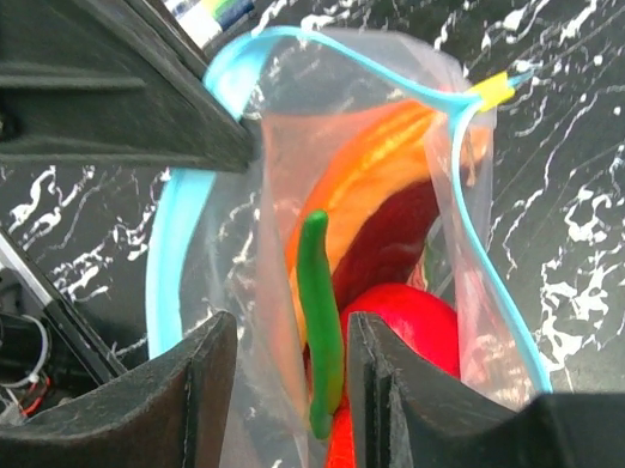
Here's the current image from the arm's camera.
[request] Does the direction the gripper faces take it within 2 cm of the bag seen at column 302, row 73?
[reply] nope
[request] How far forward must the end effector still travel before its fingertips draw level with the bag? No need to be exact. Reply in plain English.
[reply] Around 6 cm forward.
